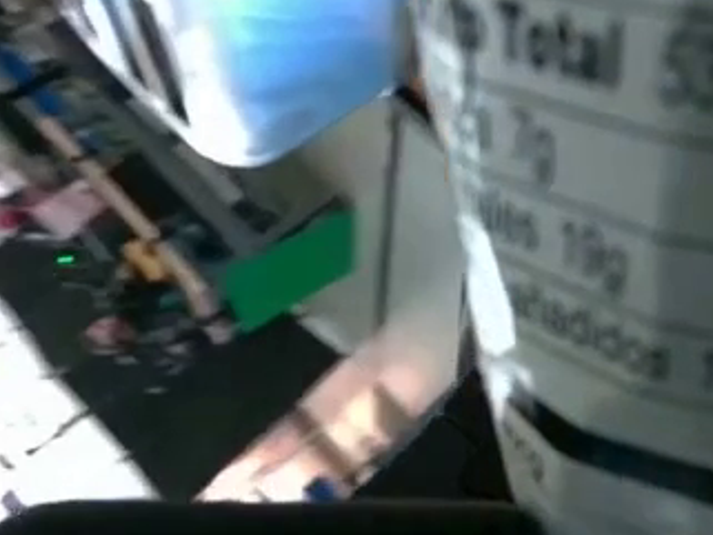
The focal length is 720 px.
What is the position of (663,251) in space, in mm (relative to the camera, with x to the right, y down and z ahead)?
(22, -1, 48)

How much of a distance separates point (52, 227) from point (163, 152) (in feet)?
2.47

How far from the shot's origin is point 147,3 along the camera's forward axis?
44.7cm

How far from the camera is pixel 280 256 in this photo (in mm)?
4079

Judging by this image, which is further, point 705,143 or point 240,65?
point 240,65

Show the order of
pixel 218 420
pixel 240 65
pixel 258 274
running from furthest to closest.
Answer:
pixel 218 420 > pixel 258 274 > pixel 240 65

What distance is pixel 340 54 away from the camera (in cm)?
52.2

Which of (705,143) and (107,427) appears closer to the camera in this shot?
(705,143)

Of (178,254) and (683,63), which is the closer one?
(683,63)

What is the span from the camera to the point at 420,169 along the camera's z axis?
9.344 feet

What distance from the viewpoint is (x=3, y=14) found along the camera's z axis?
15.044ft

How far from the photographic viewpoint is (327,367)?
4.80 m

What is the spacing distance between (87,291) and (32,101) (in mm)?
1127

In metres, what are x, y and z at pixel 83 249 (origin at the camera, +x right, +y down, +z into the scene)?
(-1.494, -0.106, 4.343)

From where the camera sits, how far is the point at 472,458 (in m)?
0.07

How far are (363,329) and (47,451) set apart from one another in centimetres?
185.9

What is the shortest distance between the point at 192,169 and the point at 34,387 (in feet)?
4.66

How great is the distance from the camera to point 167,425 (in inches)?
171.56

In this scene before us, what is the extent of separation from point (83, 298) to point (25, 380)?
505mm

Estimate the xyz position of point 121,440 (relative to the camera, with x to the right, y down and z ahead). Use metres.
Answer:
(-1.262, 0.948, 4.282)

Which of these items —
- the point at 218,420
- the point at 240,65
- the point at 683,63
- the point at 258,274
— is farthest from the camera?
the point at 218,420

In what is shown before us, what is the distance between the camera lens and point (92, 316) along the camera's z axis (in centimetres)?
432.1

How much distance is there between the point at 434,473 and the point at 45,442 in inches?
178.70
